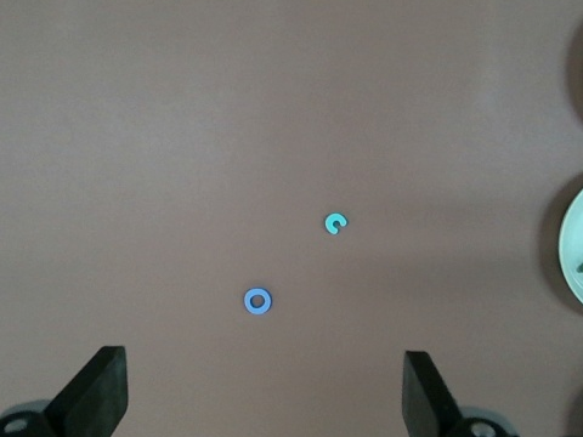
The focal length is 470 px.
Query: the depth at pixel (x=491, y=287) in inches? Format: JSON
Result: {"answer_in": 23}
Query: Find the real distance, not the image one, between pixel (x=225, y=177) and pixel (x=30, y=90). [inches] Format: JSON
Result: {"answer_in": 10}
Query: What's the length of the vector from pixel (x=152, y=284) to pixel (x=491, y=287) in inches? Format: JSON
Result: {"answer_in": 17}
Query: What distance separates pixel (x=225, y=177) from the camera in inches? Format: JSON
Result: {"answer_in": 23}
Query: What's the range from the camera to pixel (x=30, y=90) in inches? Format: JSON
Result: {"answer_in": 22}
Query: Work out how far pixel (x=210, y=84) is from pixel (x=279, y=257). [inches] Format: JSON
Result: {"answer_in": 9}
Query: Along the viewing direction, how far away is pixel (x=210, y=84) in inches? Format: JSON
Result: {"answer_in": 22}
Query: Guess how far pixel (x=22, y=319) is from the lens. [inches] Format: JSON
Result: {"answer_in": 24}
